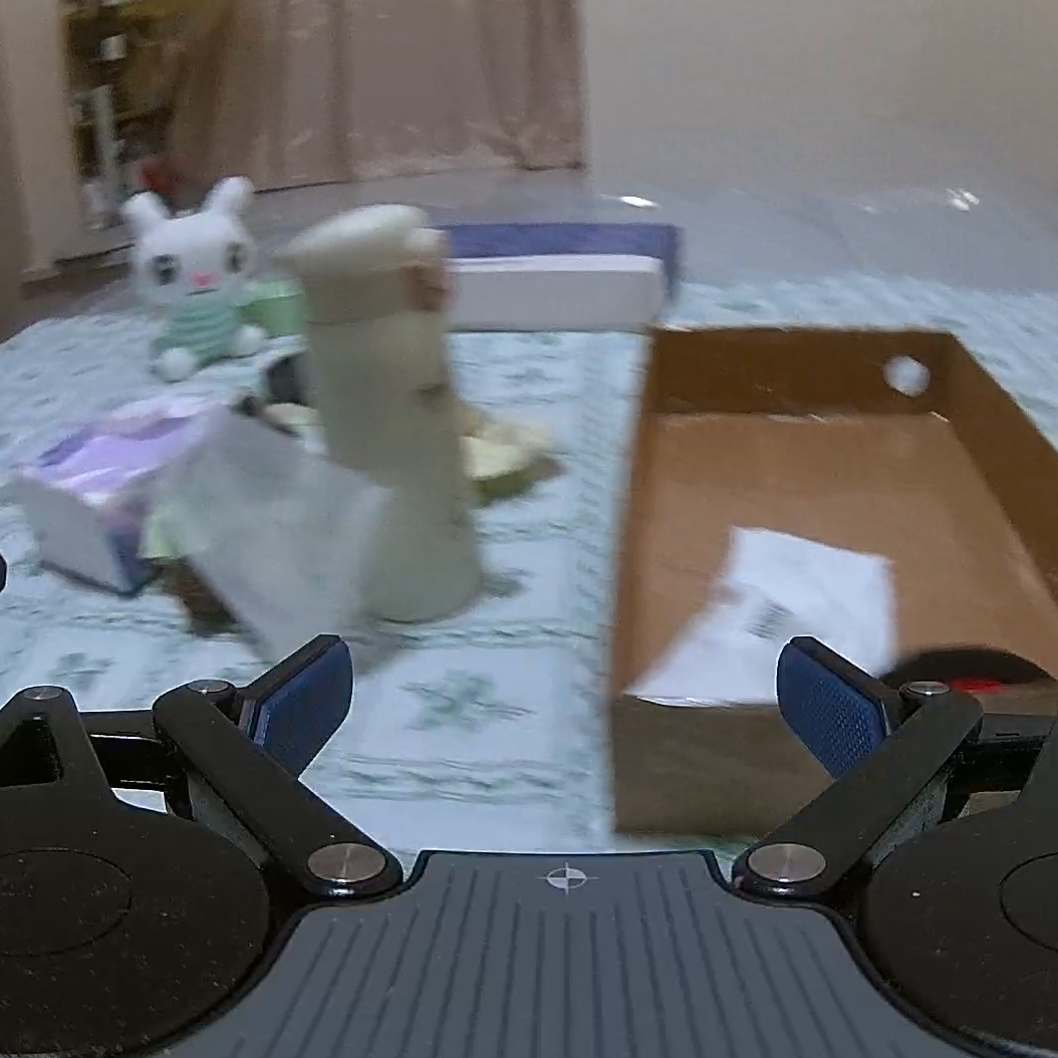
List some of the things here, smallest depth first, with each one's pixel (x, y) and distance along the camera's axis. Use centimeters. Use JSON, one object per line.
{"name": "black round object", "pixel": [967, 665], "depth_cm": 26.7}
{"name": "white cylindrical container", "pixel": [380, 388], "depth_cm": 30.0}
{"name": "white paper", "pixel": [278, 531], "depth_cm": 31.9}
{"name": "white paper", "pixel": [772, 588], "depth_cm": 32.0}
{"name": "purple tissue pack", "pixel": [86, 503], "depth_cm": 33.9}
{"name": "white bunny plush toy", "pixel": [196, 268], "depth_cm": 63.3}

